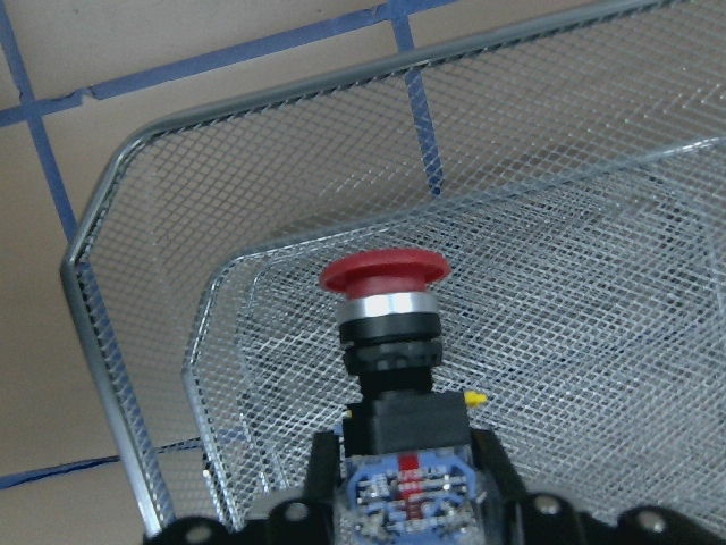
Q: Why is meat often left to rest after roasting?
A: Resting helps the meat keep its juices when it is cut.
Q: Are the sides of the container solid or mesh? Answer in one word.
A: Mesh
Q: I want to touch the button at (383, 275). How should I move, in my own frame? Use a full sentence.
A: In the tool frame, the button at (383, 275) is offset from the fingertips by 0.7cm left, 5.8cm up and 0.0cm back.
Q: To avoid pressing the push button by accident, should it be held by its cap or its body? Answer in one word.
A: Body
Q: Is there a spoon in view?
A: No, there isn't one.
